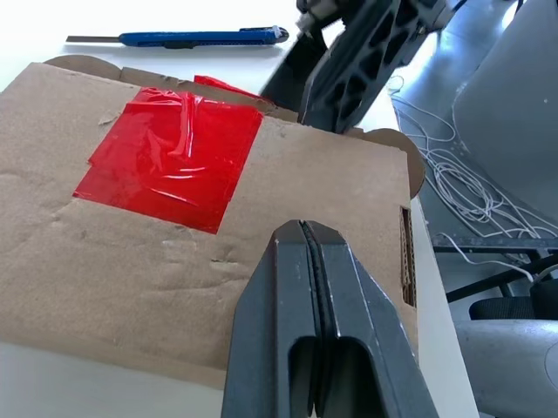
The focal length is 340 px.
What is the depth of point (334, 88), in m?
0.134
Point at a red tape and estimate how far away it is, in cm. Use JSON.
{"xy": [170, 156], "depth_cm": 11.7}
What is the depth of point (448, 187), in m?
1.090
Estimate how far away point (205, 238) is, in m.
0.102
